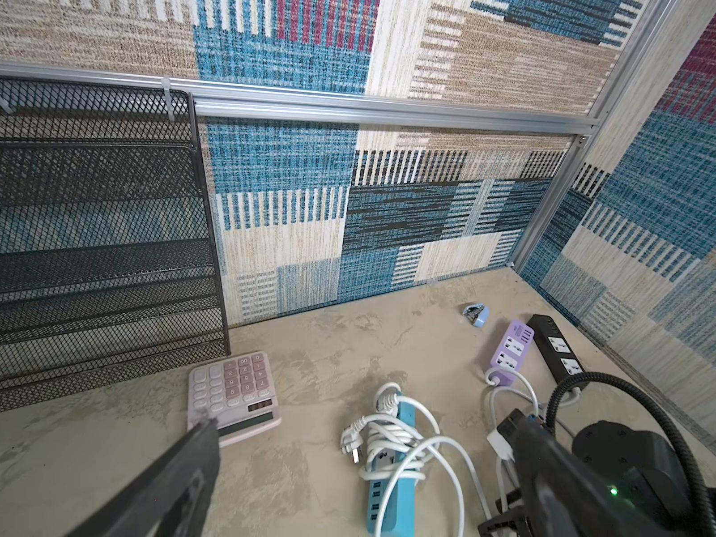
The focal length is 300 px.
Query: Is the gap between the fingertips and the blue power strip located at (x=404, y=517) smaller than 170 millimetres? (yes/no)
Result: no
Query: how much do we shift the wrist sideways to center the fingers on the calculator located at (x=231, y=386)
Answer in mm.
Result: 210 left
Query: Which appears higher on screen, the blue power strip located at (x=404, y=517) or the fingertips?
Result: the fingertips
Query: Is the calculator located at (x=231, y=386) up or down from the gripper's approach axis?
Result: down
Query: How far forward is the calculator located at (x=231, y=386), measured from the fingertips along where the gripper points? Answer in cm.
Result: 26.8
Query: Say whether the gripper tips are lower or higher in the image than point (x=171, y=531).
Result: higher
